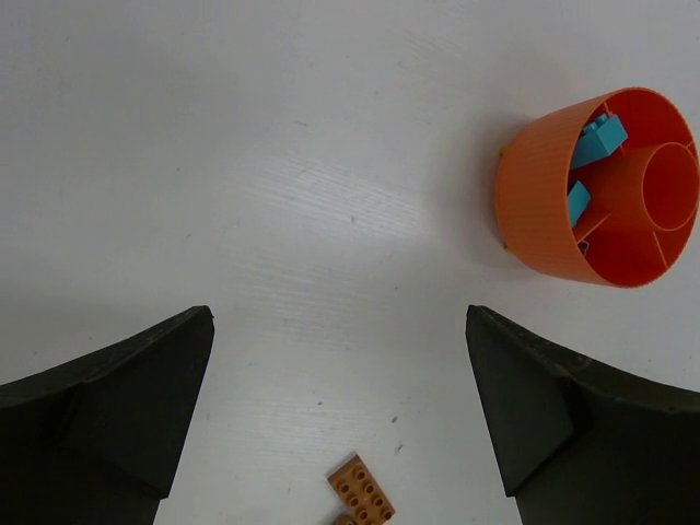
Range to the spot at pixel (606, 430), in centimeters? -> 6.6
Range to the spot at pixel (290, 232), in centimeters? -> 32.5
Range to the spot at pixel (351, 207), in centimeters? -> 34.1
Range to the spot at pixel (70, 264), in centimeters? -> 27.4
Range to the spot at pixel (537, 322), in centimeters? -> 42.1
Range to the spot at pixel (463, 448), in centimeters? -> 40.0
